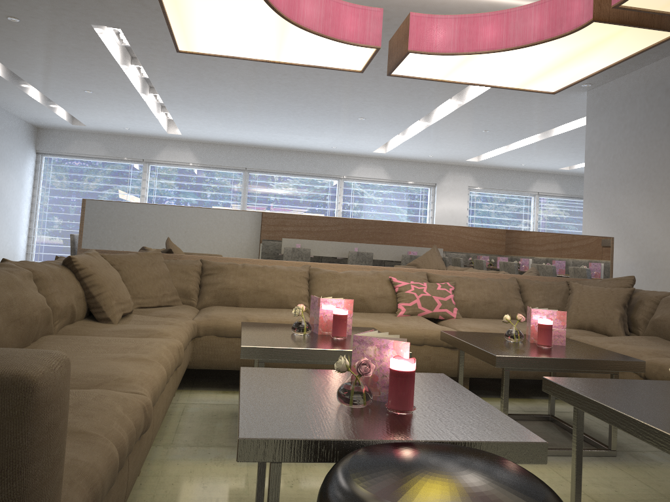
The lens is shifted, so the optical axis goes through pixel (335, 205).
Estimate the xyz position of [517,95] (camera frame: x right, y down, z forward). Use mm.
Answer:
(1912, -1149, 6047)

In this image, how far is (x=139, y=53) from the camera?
5.46 metres

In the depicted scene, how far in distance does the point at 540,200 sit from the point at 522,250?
767 centimetres

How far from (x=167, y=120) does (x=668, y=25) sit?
8016 millimetres

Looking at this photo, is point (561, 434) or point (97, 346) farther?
point (561, 434)

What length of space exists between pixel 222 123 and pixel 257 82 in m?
2.41

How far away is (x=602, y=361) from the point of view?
2362 millimetres

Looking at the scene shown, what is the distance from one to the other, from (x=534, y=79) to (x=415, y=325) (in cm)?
167

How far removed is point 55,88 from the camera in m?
7.02

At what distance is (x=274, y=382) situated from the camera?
63.7 inches

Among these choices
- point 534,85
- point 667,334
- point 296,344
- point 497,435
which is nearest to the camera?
point 497,435

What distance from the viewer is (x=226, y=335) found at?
3005 millimetres

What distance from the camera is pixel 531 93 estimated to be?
19.5ft

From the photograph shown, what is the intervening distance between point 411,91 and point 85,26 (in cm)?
320

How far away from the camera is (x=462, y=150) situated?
936 cm

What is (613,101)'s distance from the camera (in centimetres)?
530

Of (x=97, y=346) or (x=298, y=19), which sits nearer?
(x=97, y=346)

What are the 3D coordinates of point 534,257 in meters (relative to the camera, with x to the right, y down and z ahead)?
(1.45, 0.38, 4.21)

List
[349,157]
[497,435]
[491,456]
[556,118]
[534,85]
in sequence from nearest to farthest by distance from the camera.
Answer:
[491,456] → [497,435] → [534,85] → [556,118] → [349,157]

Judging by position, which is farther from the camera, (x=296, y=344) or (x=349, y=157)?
(x=349, y=157)

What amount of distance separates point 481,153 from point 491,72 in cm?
632

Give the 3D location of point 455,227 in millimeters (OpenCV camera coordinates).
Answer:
(857, 154, 4128)

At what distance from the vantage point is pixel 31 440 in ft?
2.33
